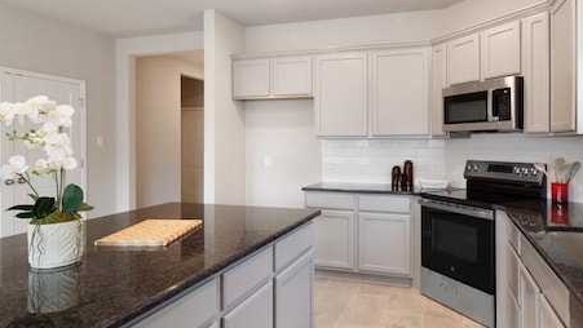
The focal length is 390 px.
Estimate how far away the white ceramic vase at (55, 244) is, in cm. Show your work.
Edges: (27, 244), (84, 245)
True span ≈ 19.0 cm
Span in the image = sqrt((84 - 27)^2 + (245 - 244)^2) = 57 px
Depth = focal length * true span / span in the image = 390 * 19.0 / 57 = 130.0 cm
